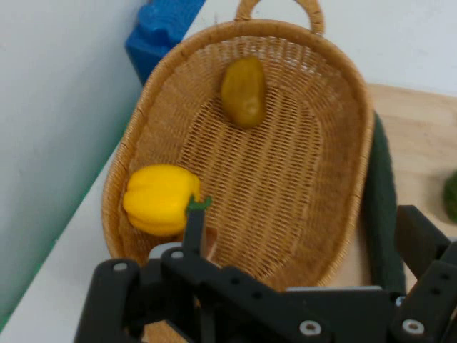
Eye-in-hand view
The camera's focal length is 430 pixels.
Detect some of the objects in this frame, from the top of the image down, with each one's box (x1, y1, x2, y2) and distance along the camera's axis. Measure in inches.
wicker basket: [103, 0, 373, 289]; 20.4 in
blue plastic container: [126, 0, 204, 84]; 29.0 in
brown potato: [221, 56, 266, 129]; 20.5 in
yellow bell pepper: [123, 164, 201, 236]; 17.7 in

